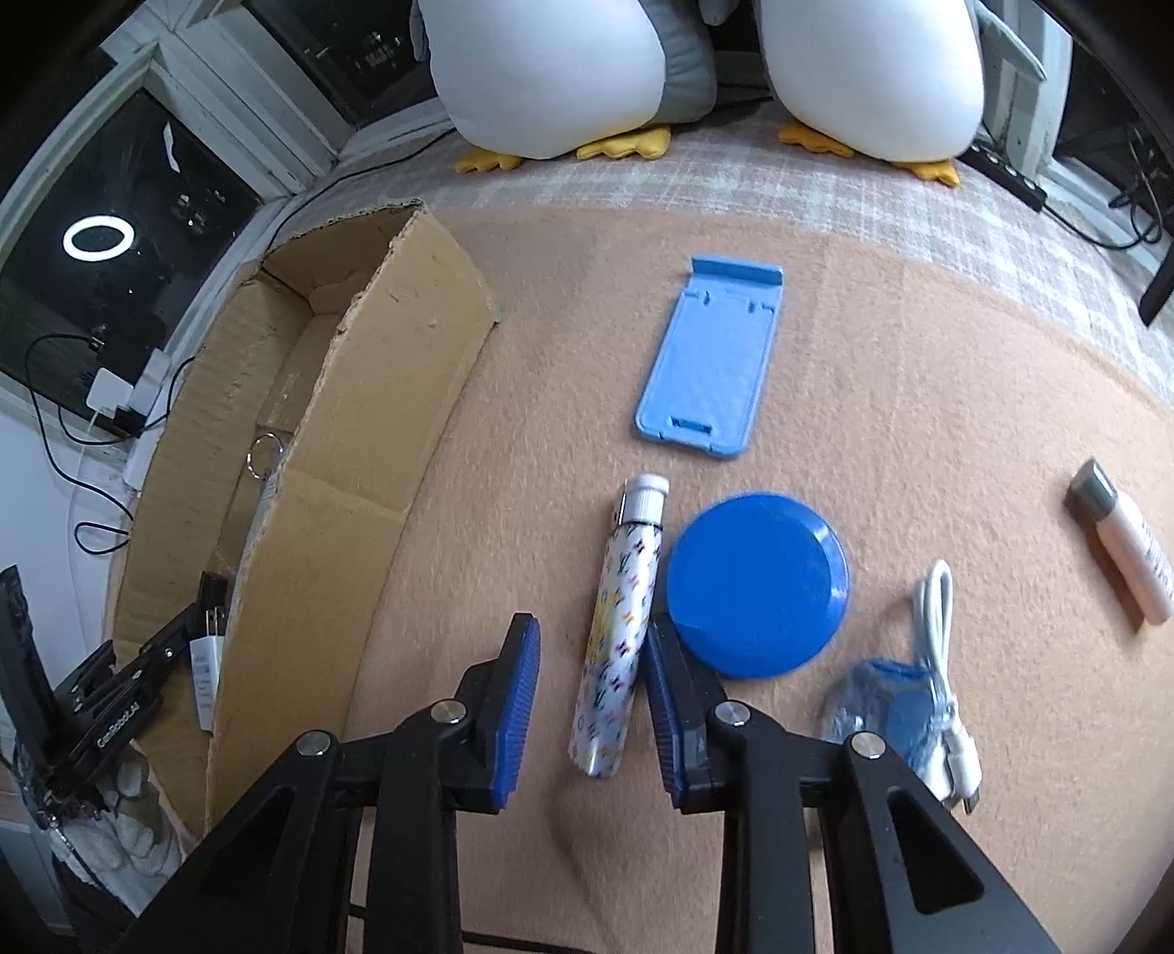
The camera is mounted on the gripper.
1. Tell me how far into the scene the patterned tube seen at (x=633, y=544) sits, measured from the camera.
Roughly 11.8 cm from the viewpoint.
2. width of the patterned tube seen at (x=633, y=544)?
Approximately 1.4 cm.
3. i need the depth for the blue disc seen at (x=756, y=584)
Depth: 10.8 cm.
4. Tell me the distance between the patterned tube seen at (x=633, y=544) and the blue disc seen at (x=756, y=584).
About 3.4 cm, straight-line.
